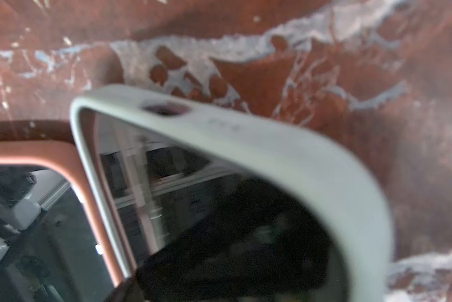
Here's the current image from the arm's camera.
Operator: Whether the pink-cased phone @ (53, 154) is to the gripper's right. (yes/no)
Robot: No
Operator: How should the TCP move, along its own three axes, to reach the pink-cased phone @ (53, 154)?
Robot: 5.0 cm to the left / 4.5 cm up / 0.6 cm forward
